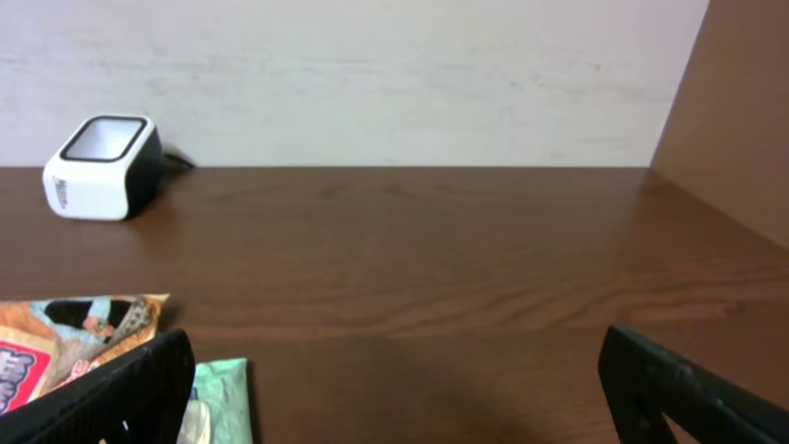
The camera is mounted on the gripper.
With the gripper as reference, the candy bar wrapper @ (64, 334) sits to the left.
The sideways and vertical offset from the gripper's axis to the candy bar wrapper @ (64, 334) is 0.211 m to the left and 0.102 m down.
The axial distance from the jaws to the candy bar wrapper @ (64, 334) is 0.128 m.
